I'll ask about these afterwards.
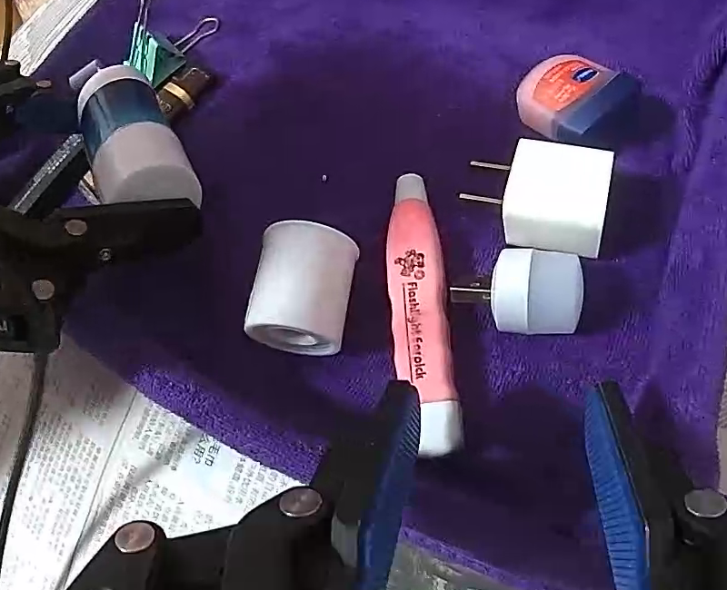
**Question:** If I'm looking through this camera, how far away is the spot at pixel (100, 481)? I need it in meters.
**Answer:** 0.182 m

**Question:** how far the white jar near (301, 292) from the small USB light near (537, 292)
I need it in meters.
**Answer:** 0.063 m

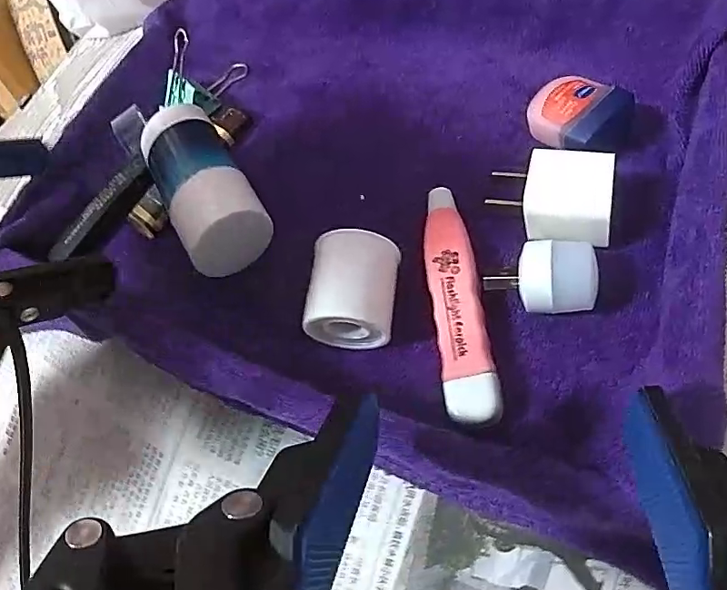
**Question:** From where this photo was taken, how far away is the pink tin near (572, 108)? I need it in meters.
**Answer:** 0.187 m

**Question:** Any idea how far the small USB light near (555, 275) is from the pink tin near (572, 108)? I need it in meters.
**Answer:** 0.073 m

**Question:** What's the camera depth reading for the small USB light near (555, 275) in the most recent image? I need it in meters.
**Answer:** 0.157 m

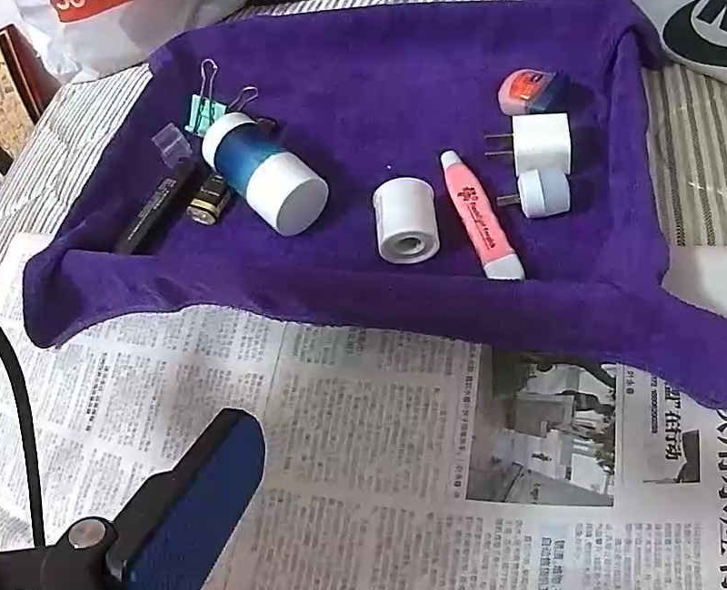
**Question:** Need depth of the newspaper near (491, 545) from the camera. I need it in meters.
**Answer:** 0.203 m

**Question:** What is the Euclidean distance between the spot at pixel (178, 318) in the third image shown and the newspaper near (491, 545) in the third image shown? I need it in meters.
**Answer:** 0.202 m

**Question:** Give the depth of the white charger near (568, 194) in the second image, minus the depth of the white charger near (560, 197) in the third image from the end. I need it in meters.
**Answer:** 0.024 m

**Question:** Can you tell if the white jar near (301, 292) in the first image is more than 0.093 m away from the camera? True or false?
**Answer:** true

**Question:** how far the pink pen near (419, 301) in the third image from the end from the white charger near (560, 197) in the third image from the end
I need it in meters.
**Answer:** 0.048 m

